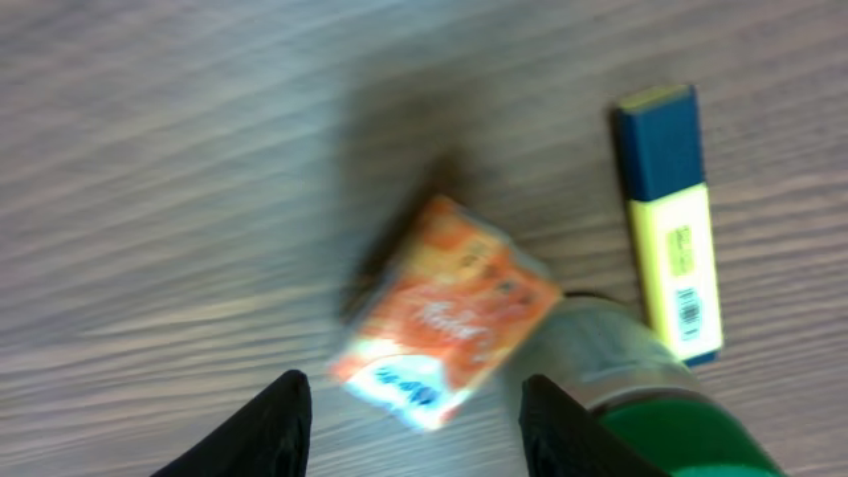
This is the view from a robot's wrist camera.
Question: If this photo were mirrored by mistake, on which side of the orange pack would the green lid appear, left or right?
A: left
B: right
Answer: A: left

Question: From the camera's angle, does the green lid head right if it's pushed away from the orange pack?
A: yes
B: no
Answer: A: yes

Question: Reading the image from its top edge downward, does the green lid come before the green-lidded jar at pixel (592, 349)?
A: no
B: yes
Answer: A: no

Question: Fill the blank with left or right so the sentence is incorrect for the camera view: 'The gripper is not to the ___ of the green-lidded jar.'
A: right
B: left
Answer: B: left

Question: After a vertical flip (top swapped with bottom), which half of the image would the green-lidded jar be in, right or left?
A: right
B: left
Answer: A: right

